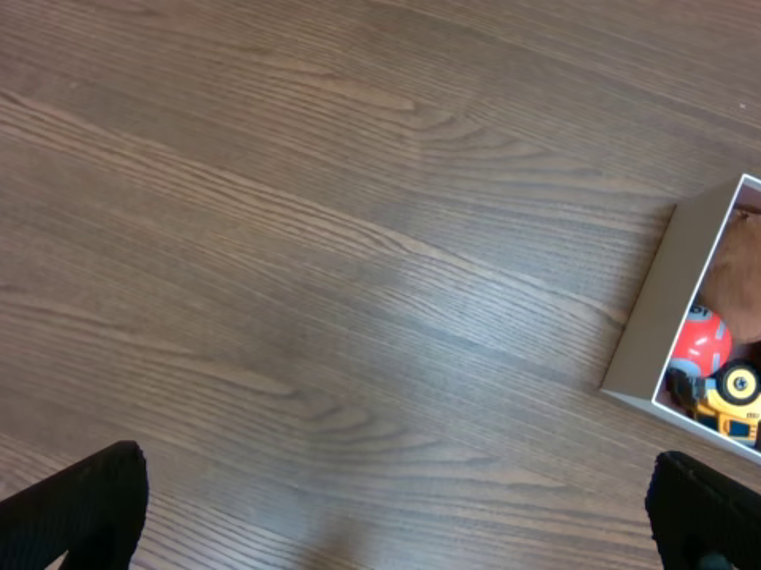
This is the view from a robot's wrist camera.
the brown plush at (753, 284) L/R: Right.
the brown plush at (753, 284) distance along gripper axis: 28.2 cm.
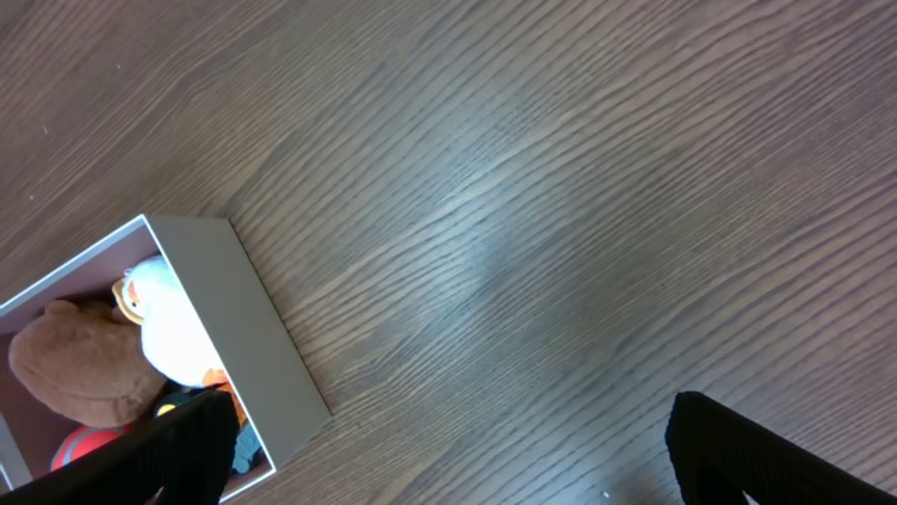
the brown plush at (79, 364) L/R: Left.
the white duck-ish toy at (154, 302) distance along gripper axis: 20.5 cm.
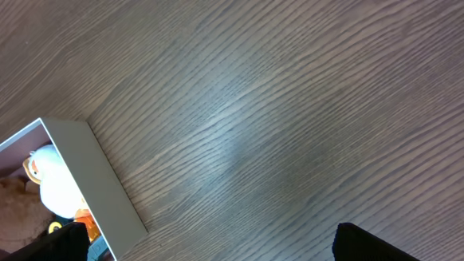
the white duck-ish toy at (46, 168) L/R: Left.
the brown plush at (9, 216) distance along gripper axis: 18.3 cm.
